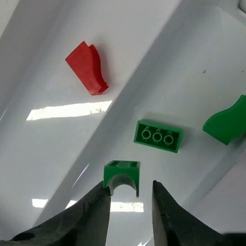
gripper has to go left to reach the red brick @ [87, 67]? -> Yep.
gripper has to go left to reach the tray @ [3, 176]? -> Yep.
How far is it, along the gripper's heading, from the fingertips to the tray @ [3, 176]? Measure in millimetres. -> 57 mm in the pointing direction.
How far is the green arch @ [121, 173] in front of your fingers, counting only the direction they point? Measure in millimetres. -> Roughly 6 mm.
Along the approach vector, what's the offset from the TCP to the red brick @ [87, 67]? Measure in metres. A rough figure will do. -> Close to 0.08 m.
